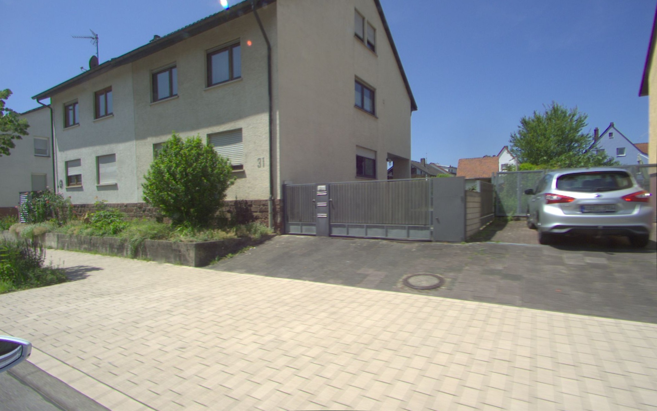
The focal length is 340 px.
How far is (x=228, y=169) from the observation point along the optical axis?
9.64 meters

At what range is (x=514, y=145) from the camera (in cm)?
2776

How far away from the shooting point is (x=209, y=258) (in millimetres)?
8182

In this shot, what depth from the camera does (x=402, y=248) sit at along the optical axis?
7708 millimetres

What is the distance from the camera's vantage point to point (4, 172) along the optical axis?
79.3 feet

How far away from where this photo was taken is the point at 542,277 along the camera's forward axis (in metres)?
5.33

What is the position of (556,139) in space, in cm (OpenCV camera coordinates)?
(1591, -484, 2349)

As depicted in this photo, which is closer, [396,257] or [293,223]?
[396,257]

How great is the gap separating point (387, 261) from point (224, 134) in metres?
7.55

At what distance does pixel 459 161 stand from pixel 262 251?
54.7 meters

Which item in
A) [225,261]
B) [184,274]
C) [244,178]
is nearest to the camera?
[184,274]

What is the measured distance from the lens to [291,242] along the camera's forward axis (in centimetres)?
917

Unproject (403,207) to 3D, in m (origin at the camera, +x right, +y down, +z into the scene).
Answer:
(1.80, -0.11, 8.15)

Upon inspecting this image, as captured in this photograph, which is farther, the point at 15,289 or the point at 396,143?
the point at 396,143

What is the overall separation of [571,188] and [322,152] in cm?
755

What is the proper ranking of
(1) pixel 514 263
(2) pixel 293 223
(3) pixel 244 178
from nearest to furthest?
(1) pixel 514 263 < (2) pixel 293 223 < (3) pixel 244 178

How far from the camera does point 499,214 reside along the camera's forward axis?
11480mm

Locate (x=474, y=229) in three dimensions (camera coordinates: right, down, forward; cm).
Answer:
(358, 43, 823)

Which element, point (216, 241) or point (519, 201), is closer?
point (216, 241)

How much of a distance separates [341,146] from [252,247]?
6.00 m

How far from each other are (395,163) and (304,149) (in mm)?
10780

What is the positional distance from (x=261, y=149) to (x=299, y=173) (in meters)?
1.41

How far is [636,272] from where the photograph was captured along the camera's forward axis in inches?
205
